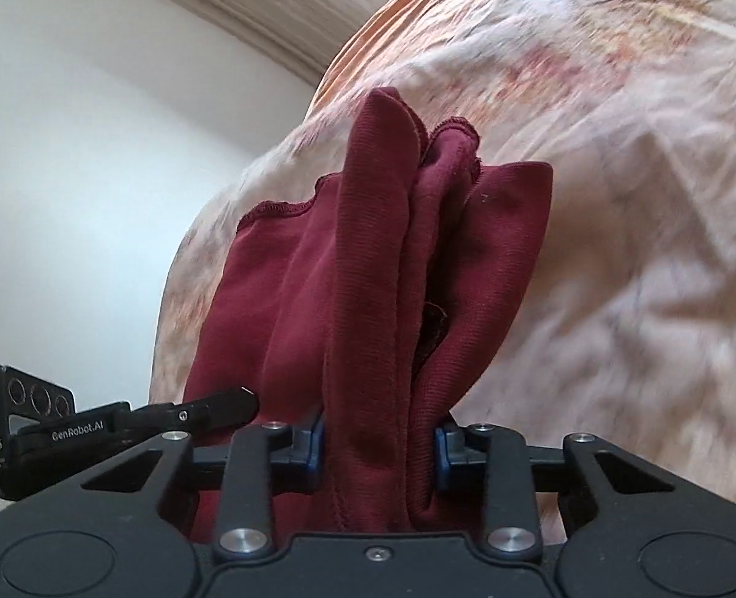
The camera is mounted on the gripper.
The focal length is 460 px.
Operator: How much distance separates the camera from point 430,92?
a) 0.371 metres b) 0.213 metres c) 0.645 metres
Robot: a
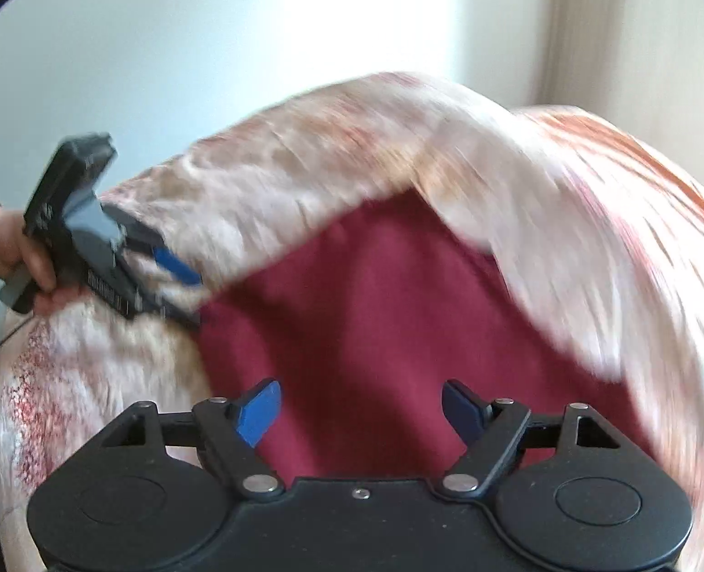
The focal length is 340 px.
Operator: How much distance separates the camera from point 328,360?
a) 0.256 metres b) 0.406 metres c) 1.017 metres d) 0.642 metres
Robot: a
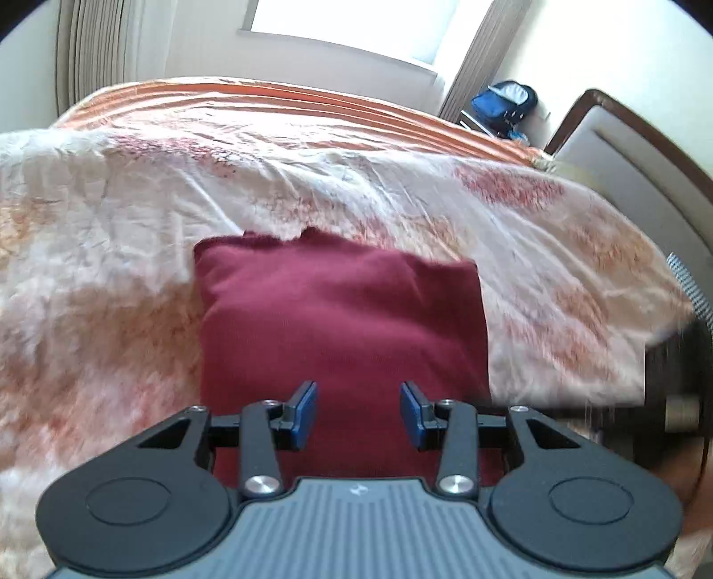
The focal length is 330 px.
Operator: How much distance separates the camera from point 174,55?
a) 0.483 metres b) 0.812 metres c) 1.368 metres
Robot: c
